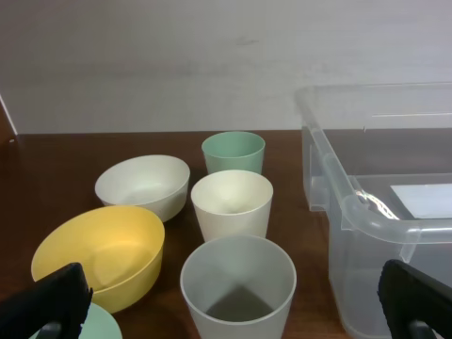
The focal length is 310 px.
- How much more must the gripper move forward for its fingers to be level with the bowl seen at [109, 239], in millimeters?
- It's 202 millimeters.
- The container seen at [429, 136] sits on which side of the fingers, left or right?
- The answer is right.
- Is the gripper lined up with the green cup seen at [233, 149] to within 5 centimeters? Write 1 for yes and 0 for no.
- 0
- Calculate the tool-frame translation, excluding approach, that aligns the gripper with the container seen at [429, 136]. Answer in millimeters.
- In the end effector's frame, pointing the fingers straight at the container seen at [429, 136] calls for a shift of 260 millimeters to the right and 67 millimeters down.
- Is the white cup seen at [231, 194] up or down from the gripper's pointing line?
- To aim directly at the white cup seen at [231, 194], the end effector must shift, in its own frame, down.
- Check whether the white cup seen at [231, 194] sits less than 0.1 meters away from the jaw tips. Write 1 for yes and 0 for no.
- 0
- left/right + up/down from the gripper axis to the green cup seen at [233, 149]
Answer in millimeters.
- Shift 7 millimeters to the left and 83 millimeters down.
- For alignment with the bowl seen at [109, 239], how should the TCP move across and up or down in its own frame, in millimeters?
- To center the bowl seen at [109, 239] on the tool axis, the gripper moves 144 millimeters to the left and 148 millimeters down.
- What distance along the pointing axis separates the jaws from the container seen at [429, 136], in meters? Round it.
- 0.32 meters.
